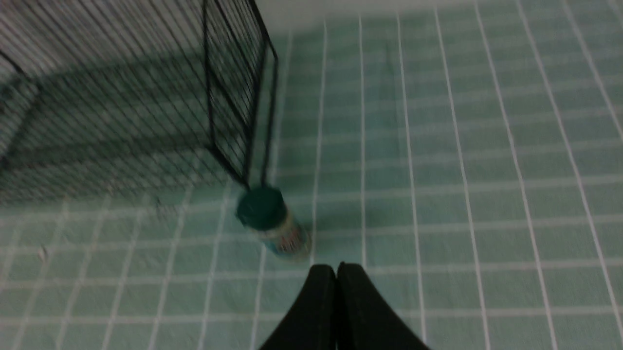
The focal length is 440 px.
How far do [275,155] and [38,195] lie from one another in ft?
0.967

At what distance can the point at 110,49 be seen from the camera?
628mm

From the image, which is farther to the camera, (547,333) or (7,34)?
(7,34)

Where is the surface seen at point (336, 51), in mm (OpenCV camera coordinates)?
(20, -169, 568)

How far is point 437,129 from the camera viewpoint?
18.38 inches

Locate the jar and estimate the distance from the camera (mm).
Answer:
[272,223], 340 mm

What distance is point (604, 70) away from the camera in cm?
46.5

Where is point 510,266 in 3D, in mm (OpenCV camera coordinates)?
(160, 70, 373)

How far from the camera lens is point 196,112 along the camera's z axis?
557 millimetres

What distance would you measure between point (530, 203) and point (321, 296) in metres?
0.356

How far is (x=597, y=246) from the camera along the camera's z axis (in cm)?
36.6

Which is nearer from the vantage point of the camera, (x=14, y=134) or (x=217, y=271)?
(x=217, y=271)

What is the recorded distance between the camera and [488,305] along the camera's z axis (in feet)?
1.184

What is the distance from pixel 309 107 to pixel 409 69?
0.127 metres

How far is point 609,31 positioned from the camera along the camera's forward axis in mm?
496

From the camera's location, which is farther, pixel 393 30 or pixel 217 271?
pixel 393 30

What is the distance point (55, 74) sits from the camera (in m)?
0.654

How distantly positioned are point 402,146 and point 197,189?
0.746 ft
